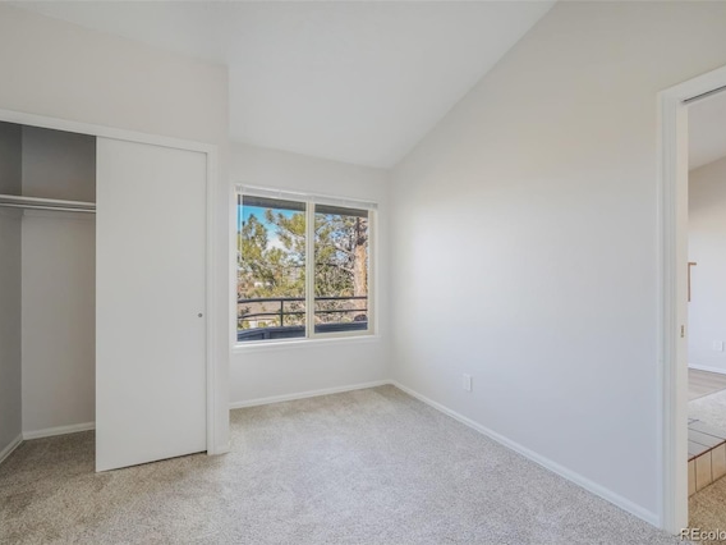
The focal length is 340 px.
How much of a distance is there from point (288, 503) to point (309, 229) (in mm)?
2422

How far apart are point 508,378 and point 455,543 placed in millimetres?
1244

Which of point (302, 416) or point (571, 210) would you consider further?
point (302, 416)

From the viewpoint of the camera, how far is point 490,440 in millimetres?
2582

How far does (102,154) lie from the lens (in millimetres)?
2066

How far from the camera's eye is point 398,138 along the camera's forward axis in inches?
132

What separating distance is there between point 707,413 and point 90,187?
5.49 metres

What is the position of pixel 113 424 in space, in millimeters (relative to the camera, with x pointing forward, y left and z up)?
(2081, 1554, -940)

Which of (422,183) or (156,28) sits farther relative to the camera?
(422,183)

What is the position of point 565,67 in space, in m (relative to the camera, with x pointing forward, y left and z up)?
(2.14, -1.25, 1.27)

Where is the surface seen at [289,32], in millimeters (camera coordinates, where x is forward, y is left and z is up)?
(2177, 473, 1535)

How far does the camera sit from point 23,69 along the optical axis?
1868 millimetres

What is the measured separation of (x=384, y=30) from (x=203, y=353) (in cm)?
247

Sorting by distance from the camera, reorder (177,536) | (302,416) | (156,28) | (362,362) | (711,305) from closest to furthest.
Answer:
(177,536), (156,28), (302,416), (362,362), (711,305)

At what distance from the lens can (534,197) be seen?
2339 mm

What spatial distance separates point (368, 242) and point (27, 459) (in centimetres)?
324

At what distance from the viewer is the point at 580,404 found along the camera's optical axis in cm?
207

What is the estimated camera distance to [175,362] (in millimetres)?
2236

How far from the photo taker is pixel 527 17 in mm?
2258

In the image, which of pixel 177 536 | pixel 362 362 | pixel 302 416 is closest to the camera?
pixel 177 536

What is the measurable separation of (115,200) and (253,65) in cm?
131

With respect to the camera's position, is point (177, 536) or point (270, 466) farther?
point (270, 466)

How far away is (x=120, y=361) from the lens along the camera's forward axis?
2102 mm
